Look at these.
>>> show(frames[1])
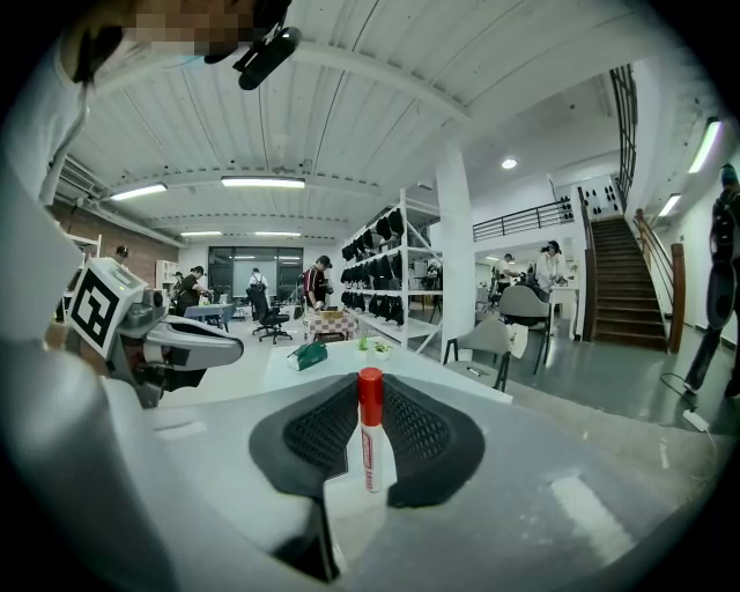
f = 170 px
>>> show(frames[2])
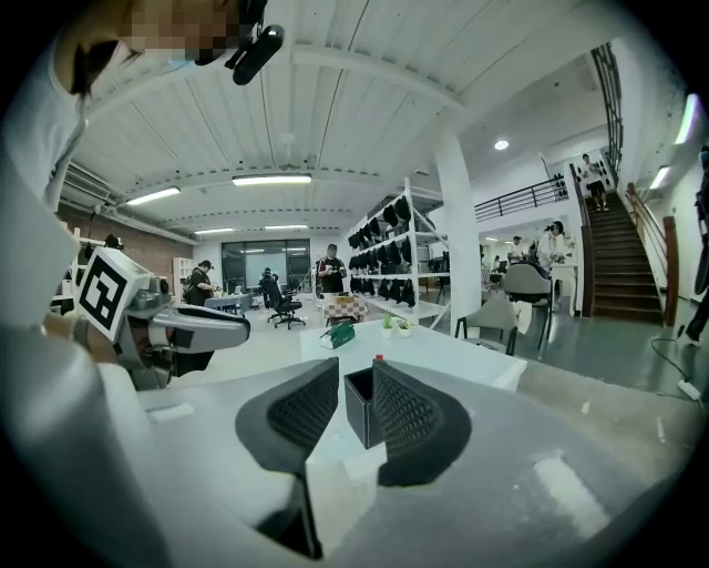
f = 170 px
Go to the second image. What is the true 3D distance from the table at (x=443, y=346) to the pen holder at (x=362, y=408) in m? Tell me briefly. Straight line: 0.51 m.
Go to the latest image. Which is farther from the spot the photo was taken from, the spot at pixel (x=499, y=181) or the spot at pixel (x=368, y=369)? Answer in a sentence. The spot at pixel (x=499, y=181) is the farther one.
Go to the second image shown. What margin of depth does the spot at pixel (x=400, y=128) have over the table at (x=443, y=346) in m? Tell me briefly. Roughly 1.03 m.
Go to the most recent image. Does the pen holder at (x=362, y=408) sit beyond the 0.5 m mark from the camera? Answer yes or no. no
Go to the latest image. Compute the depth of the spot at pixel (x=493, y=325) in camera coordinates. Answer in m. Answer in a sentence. The camera is 1.15 m from the spot at pixel (x=493, y=325).
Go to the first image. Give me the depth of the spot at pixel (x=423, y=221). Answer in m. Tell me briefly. Around 1.88 m.
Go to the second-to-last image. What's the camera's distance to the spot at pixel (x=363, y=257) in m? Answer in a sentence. The camera is 2.78 m from the spot at pixel (x=363, y=257).
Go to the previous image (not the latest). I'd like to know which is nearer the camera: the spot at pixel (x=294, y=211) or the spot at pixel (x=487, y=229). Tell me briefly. the spot at pixel (x=294, y=211)
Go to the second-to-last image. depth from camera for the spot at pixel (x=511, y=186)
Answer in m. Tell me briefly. 4.45 m or so.
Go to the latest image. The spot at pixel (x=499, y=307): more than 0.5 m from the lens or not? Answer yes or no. yes
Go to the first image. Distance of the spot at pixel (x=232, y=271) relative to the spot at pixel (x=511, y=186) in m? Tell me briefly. About 9.09 m, straight-line.
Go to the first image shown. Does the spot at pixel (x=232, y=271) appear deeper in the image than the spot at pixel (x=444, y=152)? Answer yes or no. yes
